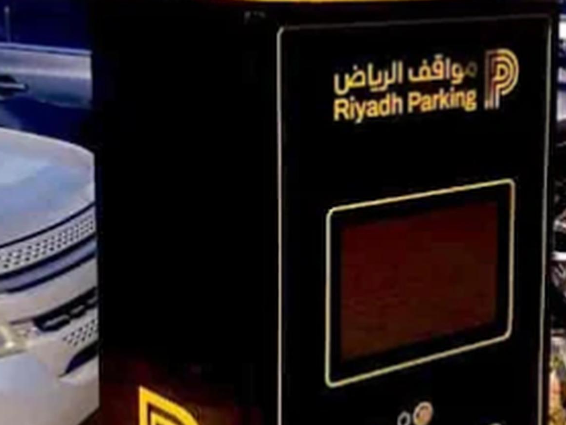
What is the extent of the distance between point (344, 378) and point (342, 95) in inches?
17.4

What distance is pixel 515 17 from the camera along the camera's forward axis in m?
2.36

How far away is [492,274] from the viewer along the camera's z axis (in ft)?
8.04

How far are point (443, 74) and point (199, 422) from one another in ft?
2.21

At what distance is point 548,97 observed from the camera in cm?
245

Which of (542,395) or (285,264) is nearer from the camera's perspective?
(285,264)

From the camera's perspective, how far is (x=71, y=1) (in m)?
6.38

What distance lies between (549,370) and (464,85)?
608mm

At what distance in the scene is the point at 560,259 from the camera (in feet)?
18.0

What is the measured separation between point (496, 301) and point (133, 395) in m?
0.63

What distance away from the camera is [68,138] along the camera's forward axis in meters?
6.01

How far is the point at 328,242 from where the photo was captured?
7.21 ft

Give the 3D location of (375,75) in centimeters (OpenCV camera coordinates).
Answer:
(14, -20, 220)

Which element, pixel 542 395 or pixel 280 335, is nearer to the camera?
pixel 280 335

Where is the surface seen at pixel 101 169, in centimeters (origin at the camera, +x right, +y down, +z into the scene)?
(-31, -7, 253)

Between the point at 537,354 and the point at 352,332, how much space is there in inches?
17.7

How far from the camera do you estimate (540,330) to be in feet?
8.38

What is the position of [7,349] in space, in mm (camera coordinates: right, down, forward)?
(-616, 308, 3379)

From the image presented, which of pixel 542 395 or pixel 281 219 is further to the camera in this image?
pixel 542 395

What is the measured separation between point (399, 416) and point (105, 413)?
1.84 feet

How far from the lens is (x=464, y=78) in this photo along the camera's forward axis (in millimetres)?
2318
